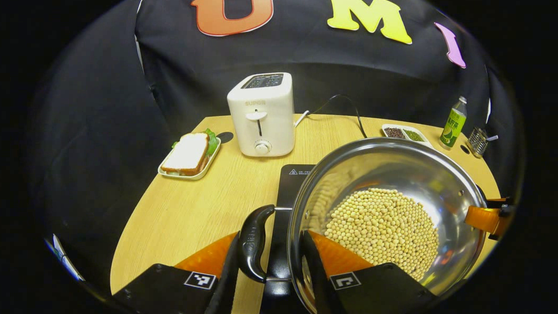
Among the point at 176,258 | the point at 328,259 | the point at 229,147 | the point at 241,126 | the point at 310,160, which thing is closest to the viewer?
the point at 328,259

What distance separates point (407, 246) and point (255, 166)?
30.7cm

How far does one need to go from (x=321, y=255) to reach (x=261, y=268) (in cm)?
4.5

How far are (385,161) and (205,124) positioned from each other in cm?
50.5

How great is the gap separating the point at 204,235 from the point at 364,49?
26.94 inches

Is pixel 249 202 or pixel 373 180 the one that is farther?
pixel 249 202

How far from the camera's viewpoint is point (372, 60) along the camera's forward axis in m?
0.41

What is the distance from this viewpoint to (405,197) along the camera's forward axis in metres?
0.19

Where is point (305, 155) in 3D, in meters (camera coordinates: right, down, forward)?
(0.057, -0.003, 0.358)

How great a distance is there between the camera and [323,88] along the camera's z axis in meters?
0.50

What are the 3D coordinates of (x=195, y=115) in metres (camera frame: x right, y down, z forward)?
(-0.322, -0.187, 0.580)

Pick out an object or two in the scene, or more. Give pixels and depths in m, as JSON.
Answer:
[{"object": "induction cooktop", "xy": [287, 182], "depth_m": 0.249}]

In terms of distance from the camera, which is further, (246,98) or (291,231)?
(246,98)

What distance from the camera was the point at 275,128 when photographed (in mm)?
304

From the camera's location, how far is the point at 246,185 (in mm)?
299

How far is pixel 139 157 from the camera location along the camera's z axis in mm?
476

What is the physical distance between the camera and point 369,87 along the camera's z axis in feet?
1.57

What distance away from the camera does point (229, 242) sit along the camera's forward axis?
0.11m
